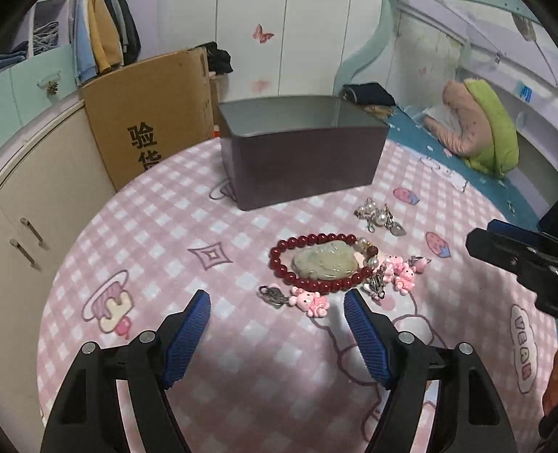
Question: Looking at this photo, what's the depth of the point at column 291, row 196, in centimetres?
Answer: About 19.5 cm.

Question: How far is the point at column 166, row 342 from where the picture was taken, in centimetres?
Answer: The camera is 6.9 cm from the point at column 166, row 342.

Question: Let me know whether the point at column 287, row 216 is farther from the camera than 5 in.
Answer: yes

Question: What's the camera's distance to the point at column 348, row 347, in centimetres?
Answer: Depth: 11.5 cm.

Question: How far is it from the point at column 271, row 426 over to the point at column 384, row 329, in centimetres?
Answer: They're about 8.0 cm apart.

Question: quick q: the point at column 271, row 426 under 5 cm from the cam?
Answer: no

